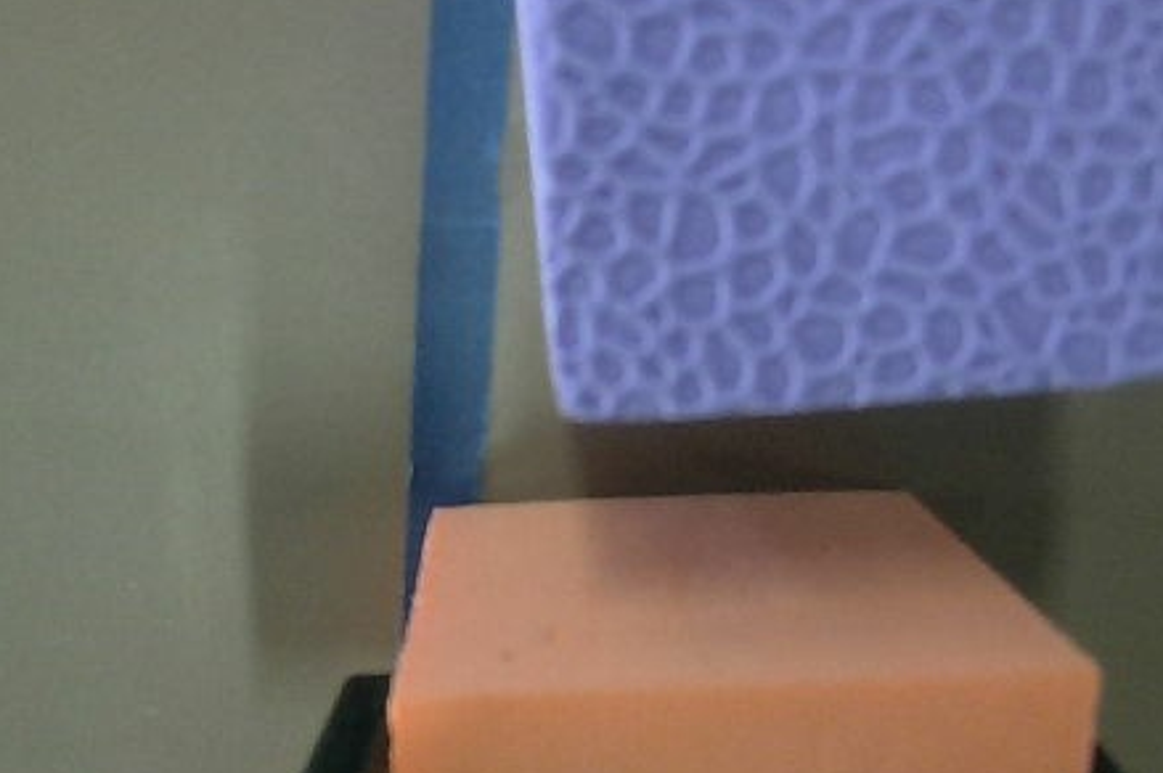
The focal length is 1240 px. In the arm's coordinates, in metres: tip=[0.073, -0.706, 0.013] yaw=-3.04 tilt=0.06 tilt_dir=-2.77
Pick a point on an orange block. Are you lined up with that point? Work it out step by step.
Orange block: at (740, 750)
Going straight down, the gripper lands at: (693, 725)
Gap right in the image ≈ 0.000 m
Gap up in the image ≈ 0.018 m, ignoring height (the point only appears below the landing spot because of the viewpoint)
Image right, in the arm's axes = (cos(yaw), sin(yaw)) = (cos(-3.04), sin(-3.04)) = (-0.995, -0.101)
Image up, in the arm's axes = (-sin(yaw), cos(yaw)) = (0.101, -0.995)
Move = gap right × image right + gap up × image up = 0.000 × (-0.995, -0.101) + 0.018 × (0.101, -0.995) = (0.002, -0.018) m
New position = tip + move = (0.073, -0.706) + (0.002, -0.018) = (0.075, -0.724) m
Length of the move = √(0.002² + (-0.018)²) = 0.018 m
Lined up (within 0.02 m)? 0.018 < 0.02, so yes
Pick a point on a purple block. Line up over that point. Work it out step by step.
Purple block: at (917, 86)
Going straight down, the gripper lands at: (693, 725)
Gap right in the image ≈ 0.011 m
Gap up in the image ≈ 0.075 m
Image right, in the arm's axes = (cos(yaw), sin(yaw)) = (cos(-3.04), sin(-3.04)) = (-0.995, -0.101)
Image up, in the arm's axes = (-sin(yaw), cos(yaw)) = (0.101, -0.995)
Move = gap right × image right + gap up × image up = 0.011 × (-0.995, -0.101) + 0.075 × (0.101, -0.995) = (-0.003, -0.076) m
New position = tip + move = (0.073, -0.706) + (-0.003, -0.076) = (0.070, -0.782) m
Length of the move = √((-0.003)² + (-0.076)²) = 0.076 m
Lined up to begin with (within 0.02 m)? 0.076 ≥ 0.02, so no
